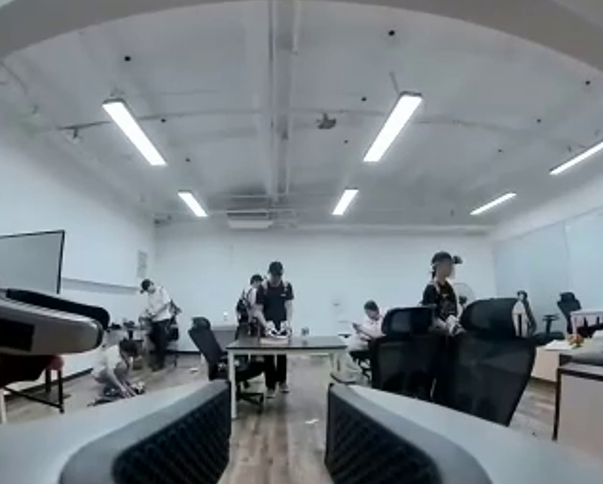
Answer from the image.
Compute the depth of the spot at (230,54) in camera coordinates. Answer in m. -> Its depth is about 2.535m.
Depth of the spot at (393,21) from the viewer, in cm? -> Approximately 239.6cm.
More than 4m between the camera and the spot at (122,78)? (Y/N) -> N
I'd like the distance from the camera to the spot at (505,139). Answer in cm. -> 426.5cm from the camera.
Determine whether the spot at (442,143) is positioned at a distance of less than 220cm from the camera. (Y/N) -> N
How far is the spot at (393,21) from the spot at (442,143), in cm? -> Straight line: 255.9cm.
